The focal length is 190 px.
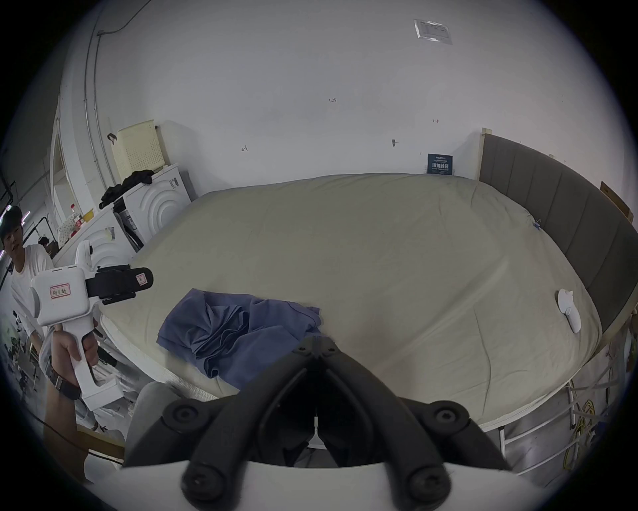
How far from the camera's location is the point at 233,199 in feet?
3.337

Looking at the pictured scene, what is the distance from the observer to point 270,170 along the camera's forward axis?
119.9 cm

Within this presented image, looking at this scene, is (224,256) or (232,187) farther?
(232,187)

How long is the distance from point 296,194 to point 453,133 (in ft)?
3.431

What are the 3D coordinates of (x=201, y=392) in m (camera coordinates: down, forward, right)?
(0.257, 0.248, -0.221)

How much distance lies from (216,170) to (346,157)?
1.002 meters

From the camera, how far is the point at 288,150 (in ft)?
3.579

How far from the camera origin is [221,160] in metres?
1.193

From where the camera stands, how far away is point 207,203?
1068mm

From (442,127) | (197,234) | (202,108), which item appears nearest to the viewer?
(197,234)

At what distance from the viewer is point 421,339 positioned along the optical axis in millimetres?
283

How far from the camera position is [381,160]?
1.038m

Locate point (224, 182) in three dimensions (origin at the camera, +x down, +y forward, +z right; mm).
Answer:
(-584, 1310, -752)

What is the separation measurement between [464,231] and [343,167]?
33.53 inches

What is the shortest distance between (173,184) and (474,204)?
188.3cm

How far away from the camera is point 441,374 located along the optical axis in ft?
0.744

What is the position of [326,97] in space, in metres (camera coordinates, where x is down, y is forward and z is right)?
(-0.917, 0.845, 0.043)

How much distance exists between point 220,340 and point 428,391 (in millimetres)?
356

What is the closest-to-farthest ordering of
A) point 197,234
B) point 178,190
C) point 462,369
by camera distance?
point 462,369 → point 197,234 → point 178,190

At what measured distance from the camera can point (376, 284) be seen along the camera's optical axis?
0.397 m

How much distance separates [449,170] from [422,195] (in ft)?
1.858

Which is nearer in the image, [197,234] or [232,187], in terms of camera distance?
[197,234]

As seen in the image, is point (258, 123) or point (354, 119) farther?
point (258, 123)
